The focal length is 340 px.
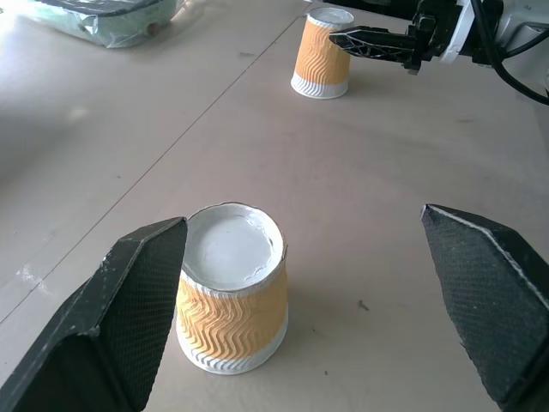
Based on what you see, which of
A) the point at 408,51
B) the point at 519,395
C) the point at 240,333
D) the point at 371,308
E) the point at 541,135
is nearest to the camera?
the point at 519,395

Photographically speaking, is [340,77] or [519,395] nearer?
[519,395]

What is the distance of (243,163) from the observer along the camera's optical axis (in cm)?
32.6

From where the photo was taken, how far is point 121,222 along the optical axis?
27.1cm

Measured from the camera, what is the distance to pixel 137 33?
455mm

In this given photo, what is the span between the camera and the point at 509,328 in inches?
2.53

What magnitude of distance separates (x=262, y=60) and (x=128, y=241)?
1.451 ft

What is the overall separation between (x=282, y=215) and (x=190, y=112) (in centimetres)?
17.6

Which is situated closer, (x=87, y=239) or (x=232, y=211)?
(x=232, y=211)

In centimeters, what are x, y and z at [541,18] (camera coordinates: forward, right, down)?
(25.7, 20.6, -14.7)

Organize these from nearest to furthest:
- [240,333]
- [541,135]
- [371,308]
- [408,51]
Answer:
[240,333], [371,308], [408,51], [541,135]

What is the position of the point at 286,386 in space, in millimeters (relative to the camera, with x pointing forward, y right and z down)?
(199, 7, 106)

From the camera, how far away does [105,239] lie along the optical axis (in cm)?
25.9

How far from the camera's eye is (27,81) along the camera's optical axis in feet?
1.286

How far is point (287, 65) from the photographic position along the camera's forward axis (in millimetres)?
455

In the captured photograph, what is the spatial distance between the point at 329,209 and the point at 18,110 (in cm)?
34.4

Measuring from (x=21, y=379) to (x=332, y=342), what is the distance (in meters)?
0.192

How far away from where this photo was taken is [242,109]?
0.385 metres

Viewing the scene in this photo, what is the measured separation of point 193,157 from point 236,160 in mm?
41

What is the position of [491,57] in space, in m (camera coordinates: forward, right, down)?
(0.266, 0.173, -0.121)

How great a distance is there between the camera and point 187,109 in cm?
37.7

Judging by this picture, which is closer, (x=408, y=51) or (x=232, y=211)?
(x=232, y=211)

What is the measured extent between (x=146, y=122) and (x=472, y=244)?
34.9 centimetres
